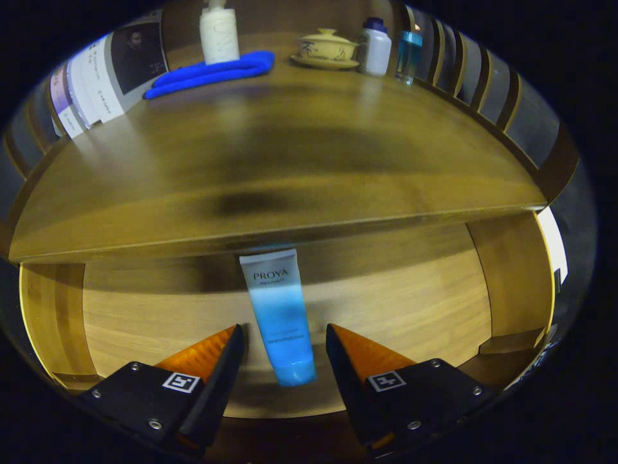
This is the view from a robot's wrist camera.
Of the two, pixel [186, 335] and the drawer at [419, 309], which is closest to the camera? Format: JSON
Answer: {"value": "pixel [186, 335]"}
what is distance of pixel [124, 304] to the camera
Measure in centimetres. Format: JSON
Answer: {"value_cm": 13.2}
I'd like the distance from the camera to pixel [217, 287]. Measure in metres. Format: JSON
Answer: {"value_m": 0.153}
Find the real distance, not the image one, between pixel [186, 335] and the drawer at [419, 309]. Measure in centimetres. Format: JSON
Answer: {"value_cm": 20.4}
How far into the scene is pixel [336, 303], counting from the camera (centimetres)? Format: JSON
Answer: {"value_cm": 15.9}
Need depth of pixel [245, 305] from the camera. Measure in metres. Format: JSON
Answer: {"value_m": 0.150}
